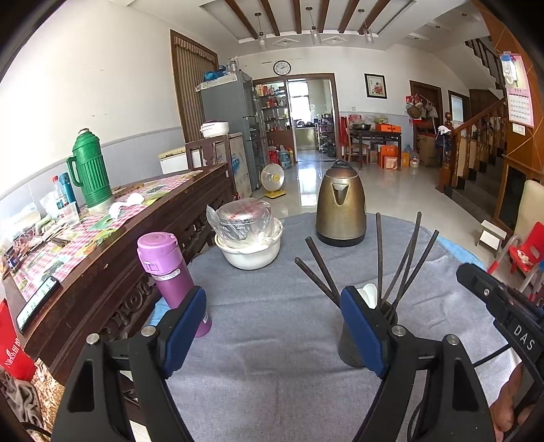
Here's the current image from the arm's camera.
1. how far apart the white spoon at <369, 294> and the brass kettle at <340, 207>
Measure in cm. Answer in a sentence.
The distance of the white spoon at <369, 294> from the brass kettle at <340, 207> is about 30.4 cm.
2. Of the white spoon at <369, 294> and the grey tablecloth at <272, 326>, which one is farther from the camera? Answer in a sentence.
Between the grey tablecloth at <272, 326> and the white spoon at <369, 294>, the one lying at greater depth is the grey tablecloth.
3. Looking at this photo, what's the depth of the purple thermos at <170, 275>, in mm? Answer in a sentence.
From the lens, the purple thermos at <170, 275> is about 289 mm away.
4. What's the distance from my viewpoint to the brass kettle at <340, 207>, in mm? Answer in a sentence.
From the lens, the brass kettle at <340, 207> is about 527 mm away.
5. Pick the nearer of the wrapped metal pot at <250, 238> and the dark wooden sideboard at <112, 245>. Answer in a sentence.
Comparing the wrapped metal pot at <250, 238> with the dark wooden sideboard at <112, 245>, the nearer to the camera is the dark wooden sideboard.
